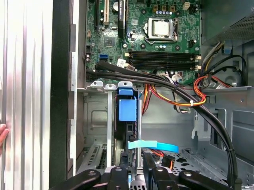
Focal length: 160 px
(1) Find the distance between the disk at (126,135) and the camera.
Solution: 19.3 centimetres.
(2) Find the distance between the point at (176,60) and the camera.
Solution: 33.3 centimetres.
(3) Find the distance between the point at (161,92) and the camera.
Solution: 34.9 centimetres.
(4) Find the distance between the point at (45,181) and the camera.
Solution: 34.1 centimetres.
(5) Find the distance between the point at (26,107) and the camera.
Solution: 33.5 centimetres.
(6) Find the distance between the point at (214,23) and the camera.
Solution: 30.4 centimetres.
